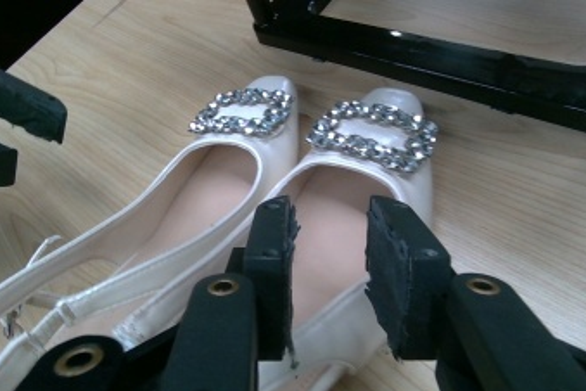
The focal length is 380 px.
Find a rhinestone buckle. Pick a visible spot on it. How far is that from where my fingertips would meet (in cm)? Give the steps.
Where the fingertips would meet: pixel (329, 229), depth ≈ 11.2 cm
Rhinestone buckle: pixel (398, 160), depth ≈ 16.3 cm
Ahead = object depth - fingertip depth = 16.3 - 11.2 = 5.1 cm
Right of the fingertips ≈ 3.4 cm
Down from the fingertips ≈ -2.7 cm
Total distance = sqrt(ahead^2 + right^2 + down^2) = sqrt(5.1^2 + 3.4^2 + (-2.7)^2) = 6.7 cm
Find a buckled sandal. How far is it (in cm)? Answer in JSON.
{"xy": [215, 203], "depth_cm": 22.8}
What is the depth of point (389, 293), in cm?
8.7
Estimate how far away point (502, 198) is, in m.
0.183
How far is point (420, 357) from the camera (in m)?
0.080
